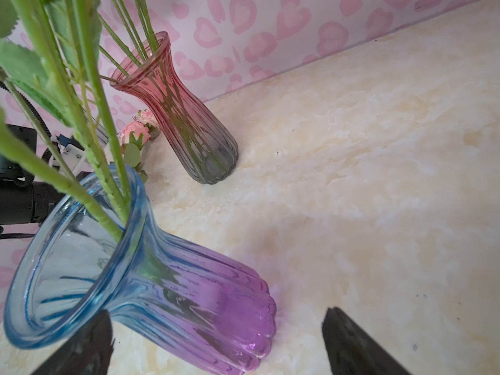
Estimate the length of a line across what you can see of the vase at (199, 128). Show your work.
Actual size ≈ 20.5 cm
Edge pixels: (142, 63), (233, 168)
Apparent size = √((233 − 142)² + (168 − 63)²) = 139 px
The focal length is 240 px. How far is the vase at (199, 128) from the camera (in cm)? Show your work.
Depth = focal length × actual size ÷ apparent size = 240 × 20.5 ÷ 139 = 35.4 cm
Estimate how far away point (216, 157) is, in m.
0.394
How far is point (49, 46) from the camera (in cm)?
7.8
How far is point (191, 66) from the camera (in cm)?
59.2
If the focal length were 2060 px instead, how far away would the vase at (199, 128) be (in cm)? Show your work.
Depth = focal length × actual size ÷ apparent size = 2060 × 20.5 ÷ 139 = 303.8 cm
